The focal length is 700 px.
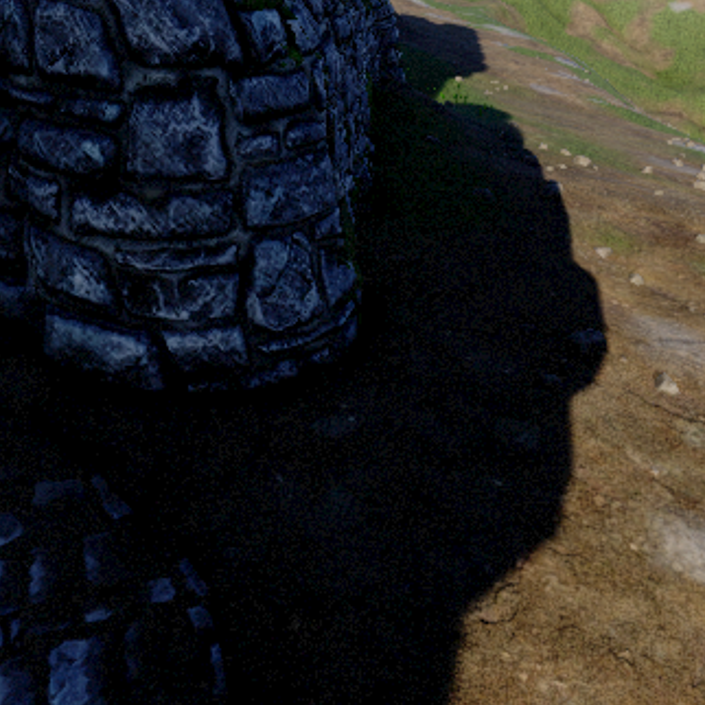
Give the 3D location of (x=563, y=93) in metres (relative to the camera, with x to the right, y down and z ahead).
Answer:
(8.14, -10.03, 24.94)

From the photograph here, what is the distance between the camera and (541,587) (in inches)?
166

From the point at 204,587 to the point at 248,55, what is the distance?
337cm

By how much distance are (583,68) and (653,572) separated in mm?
34366

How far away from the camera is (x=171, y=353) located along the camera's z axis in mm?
5225

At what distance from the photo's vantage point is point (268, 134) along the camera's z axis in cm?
504

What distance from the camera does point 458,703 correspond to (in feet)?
12.0

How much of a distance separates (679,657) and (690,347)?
355 cm

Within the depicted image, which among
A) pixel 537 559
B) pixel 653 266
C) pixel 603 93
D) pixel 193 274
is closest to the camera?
pixel 537 559

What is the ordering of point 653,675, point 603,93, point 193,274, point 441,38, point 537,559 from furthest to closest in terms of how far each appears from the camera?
point 441,38 → point 603,93 → point 193,274 → point 537,559 → point 653,675

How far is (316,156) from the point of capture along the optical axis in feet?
17.8

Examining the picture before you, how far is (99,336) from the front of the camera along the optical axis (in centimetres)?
525

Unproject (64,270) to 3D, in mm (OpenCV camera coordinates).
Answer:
(-1935, -623, 5223)

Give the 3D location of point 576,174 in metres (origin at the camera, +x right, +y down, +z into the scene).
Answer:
(3.88, -3.08, 11.33)

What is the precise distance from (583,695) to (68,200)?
4372 mm

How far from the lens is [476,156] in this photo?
35.6 ft

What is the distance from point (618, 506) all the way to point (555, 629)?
1143mm

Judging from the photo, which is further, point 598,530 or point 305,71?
point 305,71

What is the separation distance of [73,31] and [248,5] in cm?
116

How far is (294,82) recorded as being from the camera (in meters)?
5.09

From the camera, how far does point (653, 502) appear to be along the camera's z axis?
192 inches

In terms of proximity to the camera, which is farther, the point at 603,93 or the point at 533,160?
the point at 603,93
